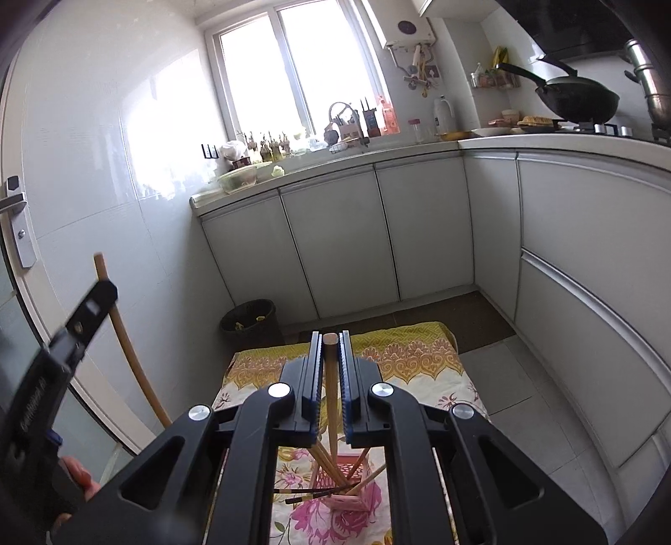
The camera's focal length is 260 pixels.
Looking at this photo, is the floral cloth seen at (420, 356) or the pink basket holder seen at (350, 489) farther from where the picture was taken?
The floral cloth is further.
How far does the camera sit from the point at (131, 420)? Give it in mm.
Around 366mm.
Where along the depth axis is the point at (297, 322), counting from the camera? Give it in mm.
It's roughly 1266mm from the lens.
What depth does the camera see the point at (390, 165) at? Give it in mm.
Roughly 959mm from the viewpoint.
